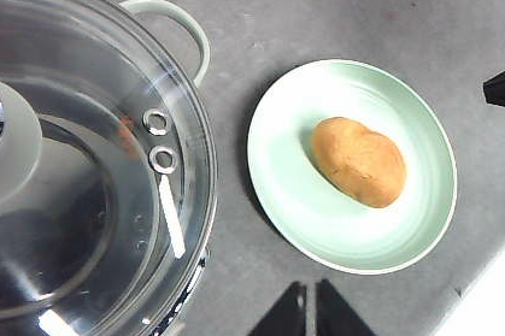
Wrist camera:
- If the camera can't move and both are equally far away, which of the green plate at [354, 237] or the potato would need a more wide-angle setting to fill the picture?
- The green plate
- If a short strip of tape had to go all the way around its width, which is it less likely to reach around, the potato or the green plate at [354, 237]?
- The green plate
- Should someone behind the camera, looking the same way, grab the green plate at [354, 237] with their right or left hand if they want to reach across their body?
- Left
